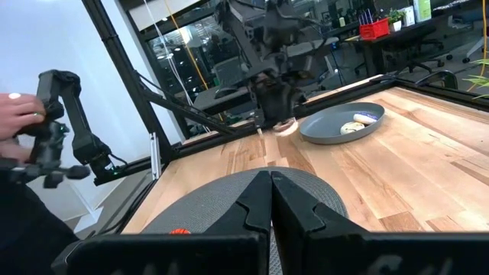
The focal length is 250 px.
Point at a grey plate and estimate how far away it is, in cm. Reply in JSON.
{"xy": [322, 125], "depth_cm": 62.2}
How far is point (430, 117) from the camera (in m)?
0.486
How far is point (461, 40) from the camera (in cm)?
326.8
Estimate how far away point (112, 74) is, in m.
3.091
